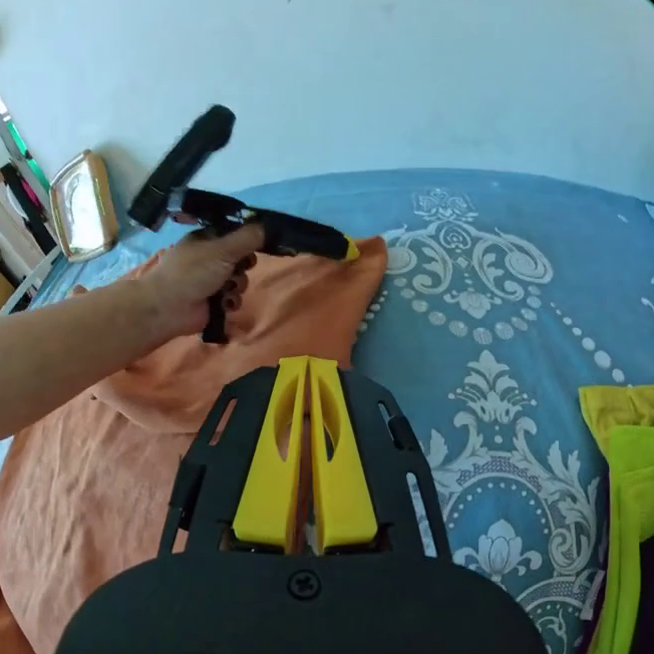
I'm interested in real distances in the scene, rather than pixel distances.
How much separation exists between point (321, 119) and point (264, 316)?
0.610 meters

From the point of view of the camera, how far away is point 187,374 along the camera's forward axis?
0.342 meters

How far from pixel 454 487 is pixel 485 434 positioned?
0.192 feet

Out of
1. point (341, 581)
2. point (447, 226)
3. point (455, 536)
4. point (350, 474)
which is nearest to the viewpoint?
point (341, 581)

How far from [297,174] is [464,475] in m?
0.841

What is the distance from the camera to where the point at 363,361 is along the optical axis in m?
0.309

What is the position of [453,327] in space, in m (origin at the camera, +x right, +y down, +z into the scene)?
(0.150, -0.003, 0.316)

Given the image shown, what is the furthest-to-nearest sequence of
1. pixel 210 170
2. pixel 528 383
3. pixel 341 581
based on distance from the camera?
1. pixel 210 170
2. pixel 528 383
3. pixel 341 581

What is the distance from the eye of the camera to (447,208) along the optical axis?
1.656 feet

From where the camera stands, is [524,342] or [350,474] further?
[524,342]

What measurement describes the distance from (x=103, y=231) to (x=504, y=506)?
1331mm

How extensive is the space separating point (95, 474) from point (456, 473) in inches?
17.12

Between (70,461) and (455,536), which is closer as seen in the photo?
(455,536)

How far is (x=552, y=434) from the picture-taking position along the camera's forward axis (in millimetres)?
206

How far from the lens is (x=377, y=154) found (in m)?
0.689

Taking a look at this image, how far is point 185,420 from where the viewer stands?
0.962ft

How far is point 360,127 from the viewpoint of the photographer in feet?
2.110

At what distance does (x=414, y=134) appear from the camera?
0.622 m

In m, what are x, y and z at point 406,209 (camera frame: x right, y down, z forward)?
(0.156, -0.233, 0.524)

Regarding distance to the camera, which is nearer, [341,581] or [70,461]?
[341,581]

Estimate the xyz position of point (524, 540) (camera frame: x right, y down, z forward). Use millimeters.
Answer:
(167, 163, 153)

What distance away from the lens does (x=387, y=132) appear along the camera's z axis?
0.638 meters

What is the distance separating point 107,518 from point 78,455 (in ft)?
0.449
